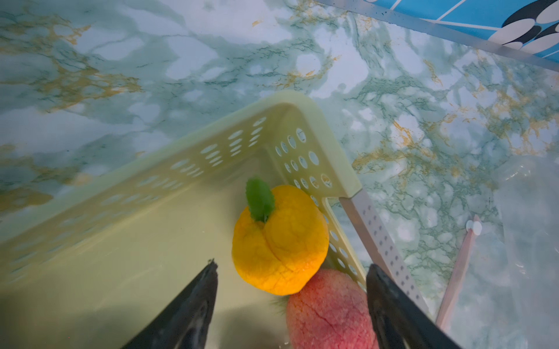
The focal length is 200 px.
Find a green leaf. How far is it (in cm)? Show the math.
Position in the image: (261, 200)
Endpoints: (247, 202), (273, 196)
Size in pixels = sqrt((273 - 247)^2 + (202 - 196)^2) = 27 px
Actual size ≈ 1.7 cm
Depth = focal length * actual size / size in pixels = 200 * 1.7 / 27 = 12.6 cm
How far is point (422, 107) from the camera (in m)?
0.253
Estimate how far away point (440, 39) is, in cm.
27.8
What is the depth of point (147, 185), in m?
0.099
